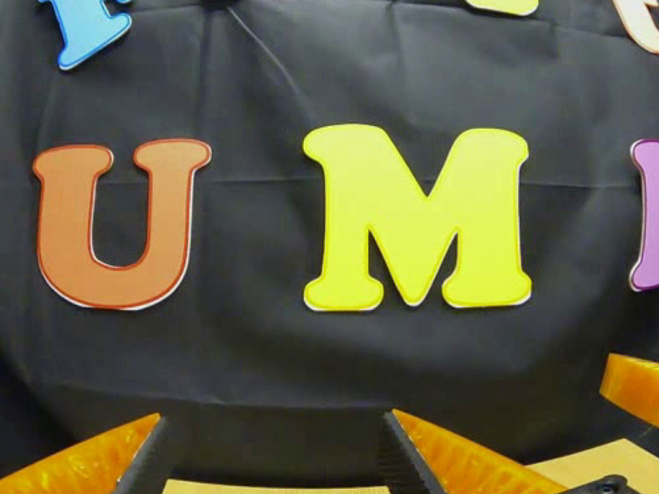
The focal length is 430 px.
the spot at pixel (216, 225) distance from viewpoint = 0.586 meters.
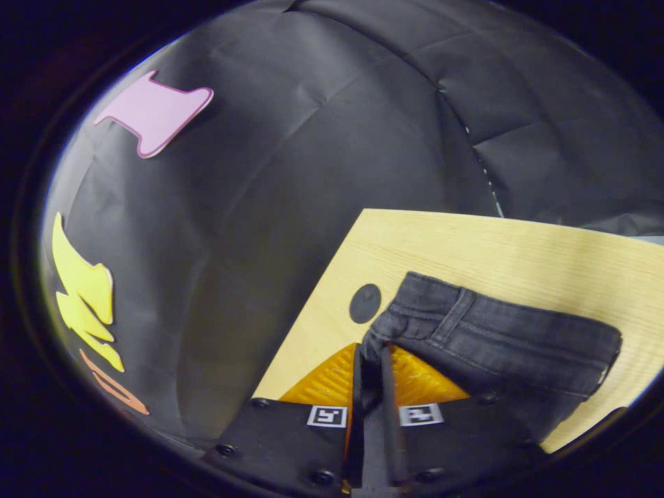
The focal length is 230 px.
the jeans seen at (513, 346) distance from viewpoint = 0.079 meters.
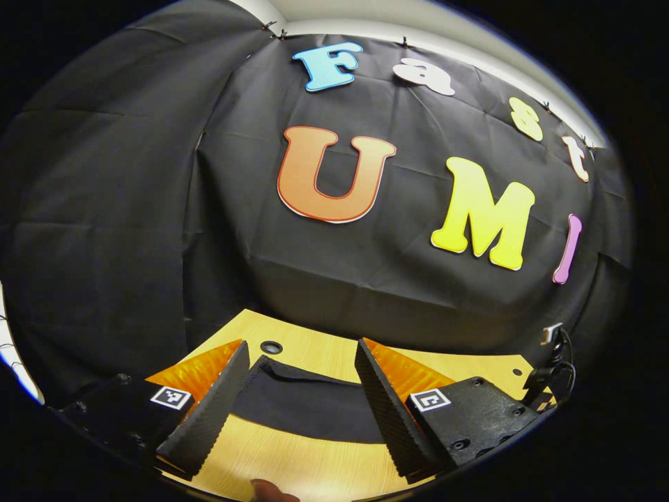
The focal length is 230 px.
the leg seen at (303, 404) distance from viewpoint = 0.295 meters.
